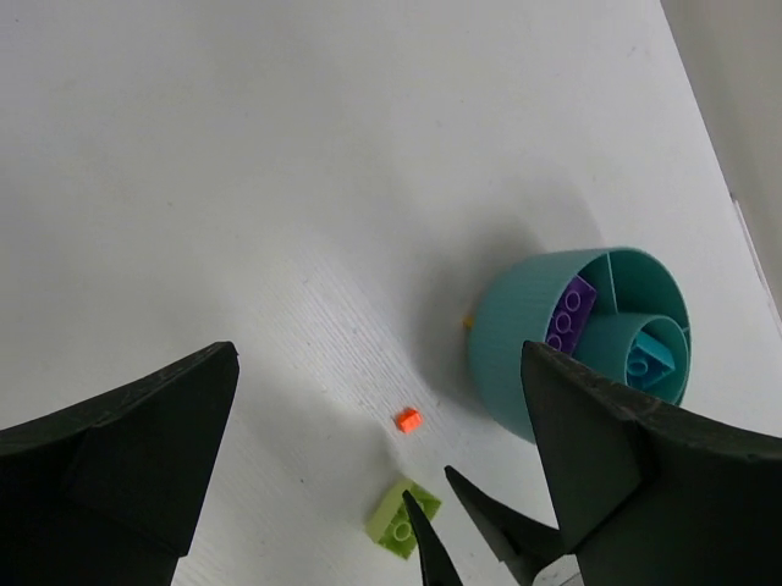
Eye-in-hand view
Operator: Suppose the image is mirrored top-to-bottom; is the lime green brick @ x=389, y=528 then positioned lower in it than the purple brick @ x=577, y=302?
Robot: no
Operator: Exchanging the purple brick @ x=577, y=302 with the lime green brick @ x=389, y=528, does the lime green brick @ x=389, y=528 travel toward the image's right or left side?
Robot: right
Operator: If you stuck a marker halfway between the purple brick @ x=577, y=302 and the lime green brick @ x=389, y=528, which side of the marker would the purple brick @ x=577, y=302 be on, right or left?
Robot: right
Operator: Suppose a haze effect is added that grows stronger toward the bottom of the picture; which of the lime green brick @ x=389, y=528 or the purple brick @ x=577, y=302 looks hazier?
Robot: the lime green brick
